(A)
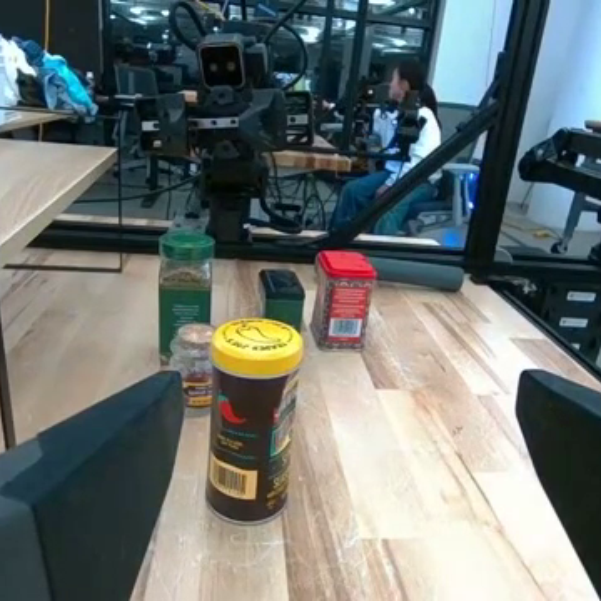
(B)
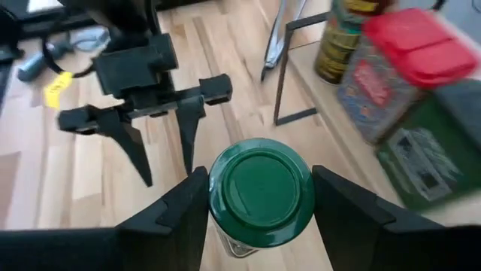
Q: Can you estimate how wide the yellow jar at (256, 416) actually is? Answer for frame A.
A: Around 4.2 cm
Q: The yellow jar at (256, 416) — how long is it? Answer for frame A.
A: Around 11.7 cm
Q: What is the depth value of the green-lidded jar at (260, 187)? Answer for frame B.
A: Around 9.7 cm
